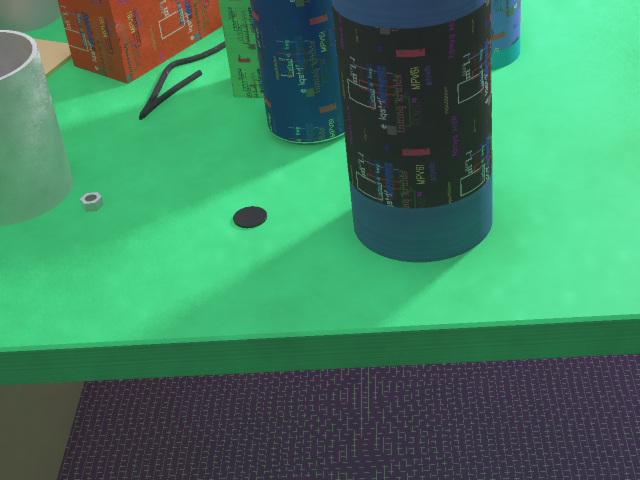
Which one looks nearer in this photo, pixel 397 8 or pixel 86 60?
pixel 397 8

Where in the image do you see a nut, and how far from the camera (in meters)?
[91, 201], 0.764 meters

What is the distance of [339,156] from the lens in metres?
0.792

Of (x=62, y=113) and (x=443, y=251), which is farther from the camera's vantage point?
(x=62, y=113)

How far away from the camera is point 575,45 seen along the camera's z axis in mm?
888

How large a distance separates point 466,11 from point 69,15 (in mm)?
418

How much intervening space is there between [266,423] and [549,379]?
389mm

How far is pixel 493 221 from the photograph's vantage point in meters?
0.714

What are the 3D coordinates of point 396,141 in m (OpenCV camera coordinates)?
(0.043, -0.055, 0.639)

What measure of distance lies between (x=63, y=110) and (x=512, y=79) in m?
0.345

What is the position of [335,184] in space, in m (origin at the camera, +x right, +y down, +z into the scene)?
(0.010, -0.037, 0.764)

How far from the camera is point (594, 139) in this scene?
77.8 centimetres

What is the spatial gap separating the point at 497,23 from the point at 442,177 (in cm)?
24.0

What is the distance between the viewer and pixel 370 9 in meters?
0.596

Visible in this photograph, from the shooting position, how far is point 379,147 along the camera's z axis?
2.122 ft

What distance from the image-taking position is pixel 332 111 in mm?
792

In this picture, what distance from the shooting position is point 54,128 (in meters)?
0.763

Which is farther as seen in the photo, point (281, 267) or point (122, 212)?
point (122, 212)
